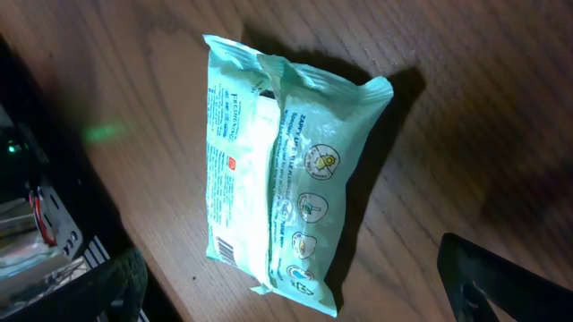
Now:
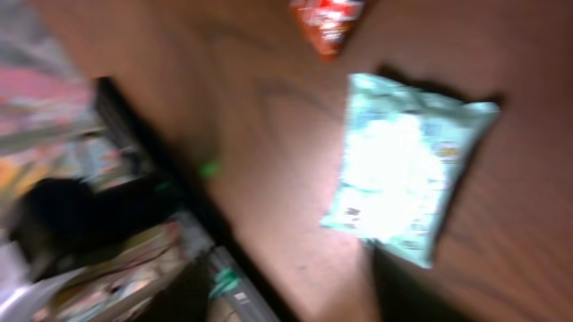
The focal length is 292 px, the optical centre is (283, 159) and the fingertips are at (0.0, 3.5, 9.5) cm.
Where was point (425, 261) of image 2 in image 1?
[327, 306]
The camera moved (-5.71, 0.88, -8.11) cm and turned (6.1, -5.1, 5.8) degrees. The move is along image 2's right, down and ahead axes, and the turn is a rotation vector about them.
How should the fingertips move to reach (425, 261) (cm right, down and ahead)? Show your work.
Match in image 1: (327, 306)
Lens distortion: small
With the camera's turn undone = (327, 306) rotated by (-6.1, 5.1, -5.8) degrees = (375, 344)
Parallax in y = 344 − 261 = 83 px
Pixels from centre = 344 − 159 = 185 px
Depth = (focal length × move down − pixels from centre × move ahead) / parallax = (292 × 0.88 − 185 × (-8.11)) / 83 = (256.96 − (-1500.35)) / 83 = 1757.31 / 83 = 21.2 cm
Right of the camera = (x − centre x) × depth / focal length = (425 − 283) × 21.2 / 292 = 10.3 cm
Down from the camera = (y − centre y) × depth / focal length = (261 − 159) × 21.2 / 292 = 7.4 cm
Offset = (right, down, depth) − fingertips = (10.3, 7.4, 21.2) − (0.0, 3.5, 9.5) = (10.3, 3.9, 11.7) cm
Between the fingers? no
